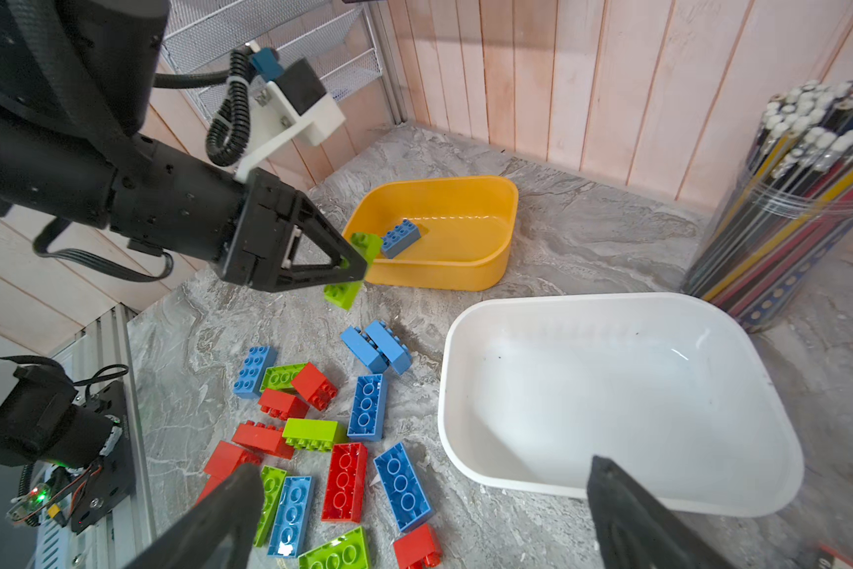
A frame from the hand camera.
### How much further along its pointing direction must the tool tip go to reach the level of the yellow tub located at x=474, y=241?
about 0.408 metres

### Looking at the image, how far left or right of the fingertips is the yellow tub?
right 0.085 metres

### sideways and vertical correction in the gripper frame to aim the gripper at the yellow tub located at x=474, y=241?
right 0.085 metres; down 0.072 metres

